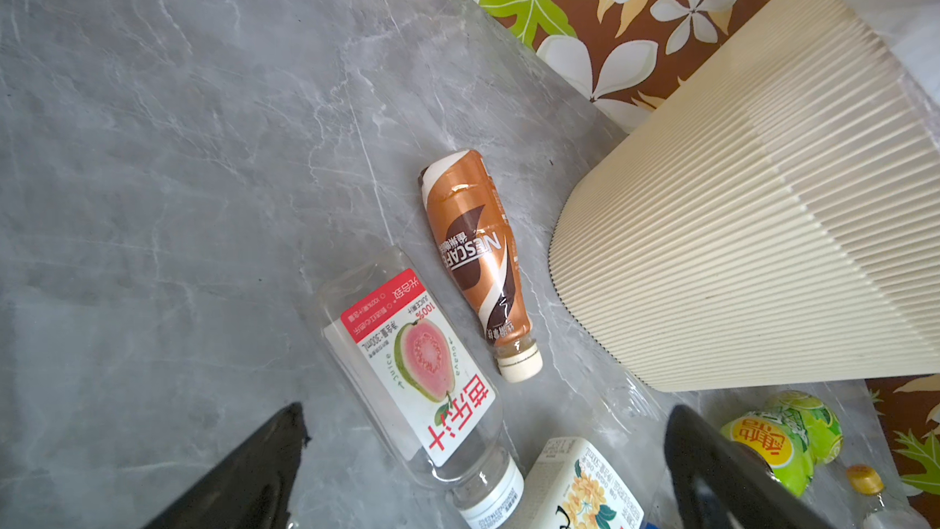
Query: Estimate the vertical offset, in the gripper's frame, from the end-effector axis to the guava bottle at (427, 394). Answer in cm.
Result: Down: 8.3 cm.
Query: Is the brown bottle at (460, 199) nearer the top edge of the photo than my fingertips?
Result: Yes.
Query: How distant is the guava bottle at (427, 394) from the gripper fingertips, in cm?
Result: 11.7 cm.
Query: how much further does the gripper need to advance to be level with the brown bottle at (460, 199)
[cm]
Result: 18.1 cm.
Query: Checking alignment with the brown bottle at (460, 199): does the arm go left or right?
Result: Left.
